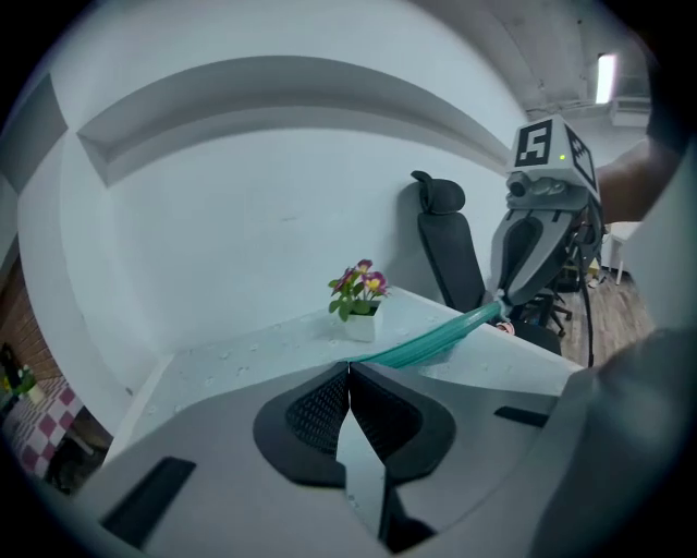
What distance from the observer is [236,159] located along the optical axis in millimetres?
353

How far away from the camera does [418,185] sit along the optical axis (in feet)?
2.071

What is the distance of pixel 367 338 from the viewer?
1.028ft

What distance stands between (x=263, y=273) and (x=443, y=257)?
0.583 m

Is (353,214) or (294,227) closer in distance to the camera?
(294,227)

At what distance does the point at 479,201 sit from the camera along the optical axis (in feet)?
2.896

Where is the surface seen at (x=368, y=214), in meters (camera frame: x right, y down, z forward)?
(0.072, -0.233, 0.559)

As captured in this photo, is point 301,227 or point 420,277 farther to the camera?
point 420,277

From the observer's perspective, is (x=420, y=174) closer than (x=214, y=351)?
No

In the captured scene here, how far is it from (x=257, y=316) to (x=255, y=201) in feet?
1.131

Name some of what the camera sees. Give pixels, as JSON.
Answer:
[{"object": "teal strip", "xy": [436, 341]}]

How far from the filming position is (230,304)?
0.426m

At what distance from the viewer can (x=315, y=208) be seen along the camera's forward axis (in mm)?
480

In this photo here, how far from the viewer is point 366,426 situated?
8.0 centimetres

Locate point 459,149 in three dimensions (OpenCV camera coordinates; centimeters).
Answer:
(66.6, -78.1, 72.2)

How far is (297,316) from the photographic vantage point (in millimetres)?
520

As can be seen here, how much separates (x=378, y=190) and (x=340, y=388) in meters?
0.625

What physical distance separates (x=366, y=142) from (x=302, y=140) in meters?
0.238
